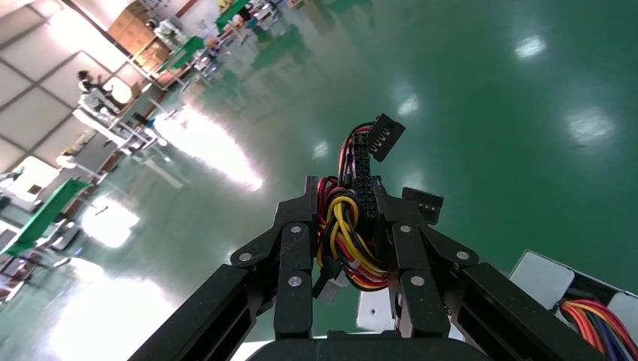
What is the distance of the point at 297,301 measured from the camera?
0.08 metres

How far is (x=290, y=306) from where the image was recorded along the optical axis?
3.08 inches

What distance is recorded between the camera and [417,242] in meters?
0.10

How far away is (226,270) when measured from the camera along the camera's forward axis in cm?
9.1

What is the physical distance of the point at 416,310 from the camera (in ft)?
0.25
